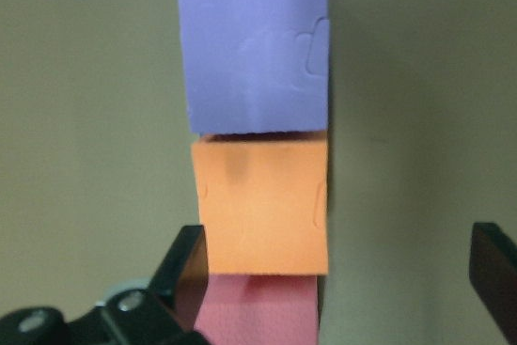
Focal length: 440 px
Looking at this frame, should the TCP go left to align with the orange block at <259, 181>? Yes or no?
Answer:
Yes.
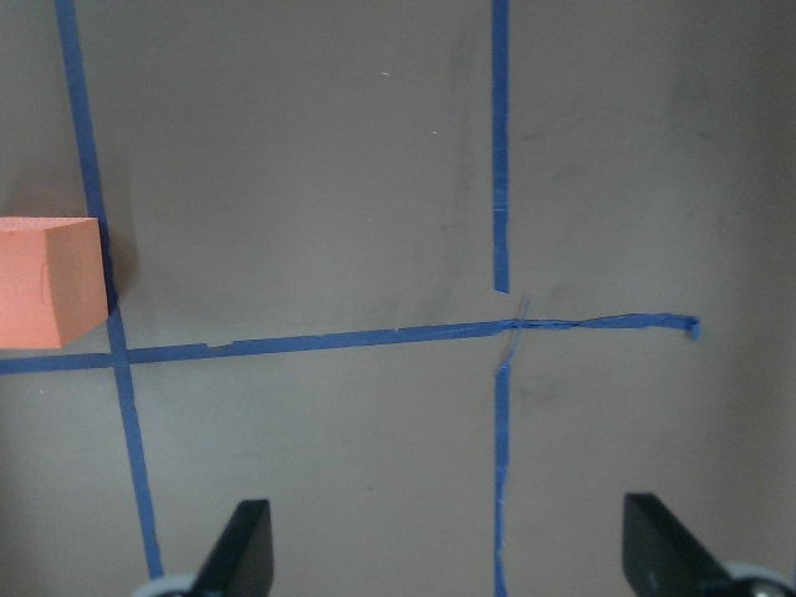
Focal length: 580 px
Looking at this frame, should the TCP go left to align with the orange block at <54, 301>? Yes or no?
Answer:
Yes.
